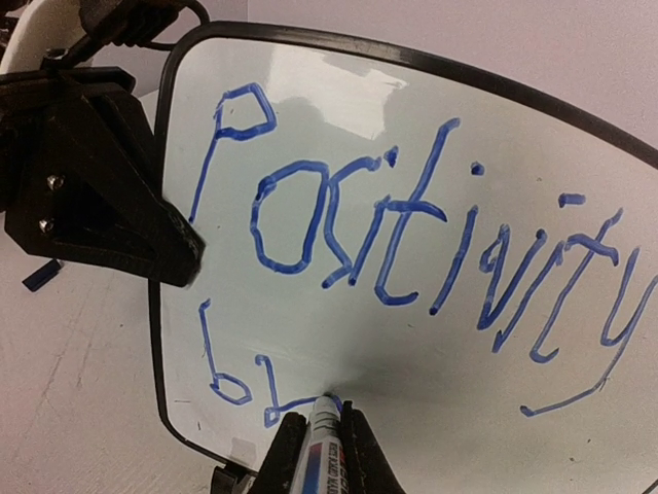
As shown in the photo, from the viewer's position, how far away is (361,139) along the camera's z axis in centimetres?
10.5

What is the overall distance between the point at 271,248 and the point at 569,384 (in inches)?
5.19

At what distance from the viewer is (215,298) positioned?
140 mm

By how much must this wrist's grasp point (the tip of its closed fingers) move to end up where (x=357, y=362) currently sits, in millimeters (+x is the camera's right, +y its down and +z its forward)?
(12, -7, 40)

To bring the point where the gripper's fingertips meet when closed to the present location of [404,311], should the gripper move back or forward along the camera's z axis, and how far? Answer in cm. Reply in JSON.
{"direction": "forward", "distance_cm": 2.7}

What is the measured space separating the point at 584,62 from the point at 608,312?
36.8 centimetres

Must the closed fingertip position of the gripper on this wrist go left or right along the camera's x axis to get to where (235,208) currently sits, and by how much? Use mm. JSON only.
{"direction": "left", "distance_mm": 33}

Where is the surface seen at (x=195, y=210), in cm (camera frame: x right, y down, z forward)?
(-4.7, -1.5, 12.8)

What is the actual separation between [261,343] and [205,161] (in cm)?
7.6

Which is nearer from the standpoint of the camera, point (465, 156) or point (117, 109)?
point (465, 156)

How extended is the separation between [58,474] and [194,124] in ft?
0.810

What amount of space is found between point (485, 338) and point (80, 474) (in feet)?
0.847

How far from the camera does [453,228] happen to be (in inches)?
4.22

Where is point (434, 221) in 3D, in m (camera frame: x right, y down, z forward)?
(0.036, -0.009, 0.108)

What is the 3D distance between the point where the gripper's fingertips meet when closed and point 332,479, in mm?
33

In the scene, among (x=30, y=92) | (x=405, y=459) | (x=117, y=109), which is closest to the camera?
(x=30, y=92)

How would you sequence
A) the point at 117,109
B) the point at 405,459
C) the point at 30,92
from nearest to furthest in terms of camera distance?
the point at 30,92 < the point at 117,109 < the point at 405,459

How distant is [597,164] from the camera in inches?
3.42

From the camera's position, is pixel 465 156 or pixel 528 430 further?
pixel 528 430

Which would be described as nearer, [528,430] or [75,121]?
[75,121]

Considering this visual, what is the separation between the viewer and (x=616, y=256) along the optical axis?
9.4 centimetres

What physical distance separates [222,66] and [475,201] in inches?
3.70

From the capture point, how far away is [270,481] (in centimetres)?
6.2

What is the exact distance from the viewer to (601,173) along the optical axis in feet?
0.287

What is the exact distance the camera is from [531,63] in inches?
13.51

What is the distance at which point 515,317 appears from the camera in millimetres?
111

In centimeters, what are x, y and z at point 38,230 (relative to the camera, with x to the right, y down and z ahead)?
(-11.4, -0.8, 11.2)
